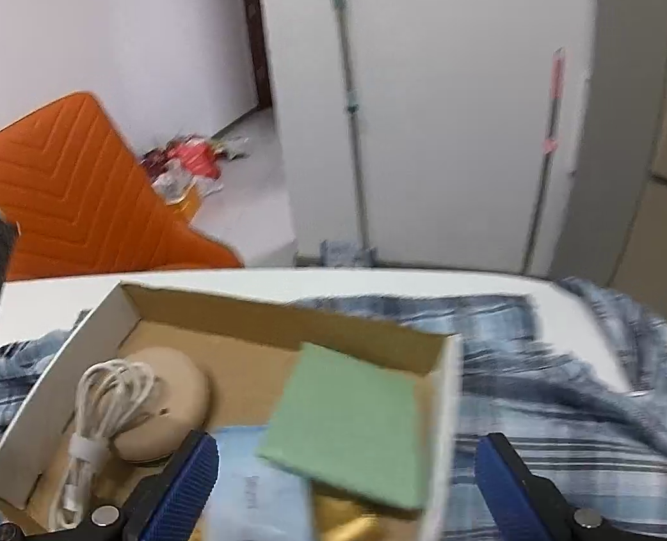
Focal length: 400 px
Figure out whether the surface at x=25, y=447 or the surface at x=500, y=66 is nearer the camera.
the surface at x=25, y=447
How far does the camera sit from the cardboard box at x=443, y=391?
~0.6 feet
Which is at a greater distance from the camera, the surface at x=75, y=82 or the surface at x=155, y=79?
the surface at x=155, y=79
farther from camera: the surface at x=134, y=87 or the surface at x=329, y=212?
the surface at x=134, y=87
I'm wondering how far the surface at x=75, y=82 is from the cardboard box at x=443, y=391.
~7.6 feet
